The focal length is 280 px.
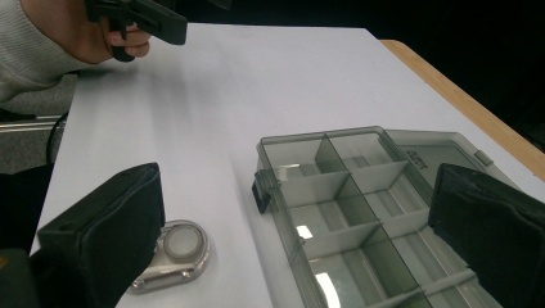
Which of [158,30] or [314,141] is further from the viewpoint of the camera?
[314,141]

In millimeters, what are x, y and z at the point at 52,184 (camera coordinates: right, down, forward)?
(-179, 25, 226)

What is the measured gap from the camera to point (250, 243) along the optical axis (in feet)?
0.721

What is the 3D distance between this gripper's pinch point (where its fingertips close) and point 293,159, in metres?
0.163

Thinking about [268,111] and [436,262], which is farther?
[268,111]

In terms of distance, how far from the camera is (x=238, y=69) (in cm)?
38.9

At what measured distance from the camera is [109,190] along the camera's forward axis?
0.223 feet

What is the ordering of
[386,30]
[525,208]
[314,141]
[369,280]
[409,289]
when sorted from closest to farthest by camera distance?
[525,208] → [409,289] → [369,280] → [314,141] → [386,30]

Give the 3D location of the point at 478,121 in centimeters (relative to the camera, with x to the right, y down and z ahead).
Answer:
(31.6, -5.0, 42.3)

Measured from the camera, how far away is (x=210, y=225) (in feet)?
0.735

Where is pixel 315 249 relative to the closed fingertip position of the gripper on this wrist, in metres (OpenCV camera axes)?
(0.023, 0.063, 0.089)

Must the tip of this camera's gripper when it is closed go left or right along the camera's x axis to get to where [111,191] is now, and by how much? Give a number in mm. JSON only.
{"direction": "left", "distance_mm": 48}

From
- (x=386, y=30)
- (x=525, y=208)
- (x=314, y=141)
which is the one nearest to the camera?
(x=525, y=208)

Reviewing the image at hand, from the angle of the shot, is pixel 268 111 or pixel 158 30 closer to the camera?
pixel 158 30

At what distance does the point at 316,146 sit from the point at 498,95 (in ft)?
4.402

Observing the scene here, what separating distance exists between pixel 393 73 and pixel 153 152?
39.1 cm

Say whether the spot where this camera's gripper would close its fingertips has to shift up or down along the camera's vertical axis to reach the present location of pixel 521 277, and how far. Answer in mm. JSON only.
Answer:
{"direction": "down", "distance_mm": 21}

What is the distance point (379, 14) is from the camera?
41.83 inches

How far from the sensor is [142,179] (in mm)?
75

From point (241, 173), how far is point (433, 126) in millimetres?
274

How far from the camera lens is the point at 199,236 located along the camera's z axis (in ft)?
0.651

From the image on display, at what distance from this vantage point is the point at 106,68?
1.127 ft

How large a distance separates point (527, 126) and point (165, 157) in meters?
1.563

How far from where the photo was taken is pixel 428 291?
0.590 ft

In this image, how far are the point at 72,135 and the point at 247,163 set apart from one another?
0.168 metres

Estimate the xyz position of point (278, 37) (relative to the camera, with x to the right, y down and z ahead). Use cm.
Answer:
(1.1, -19.9, 47.9)

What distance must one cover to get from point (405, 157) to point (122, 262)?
24.7 cm
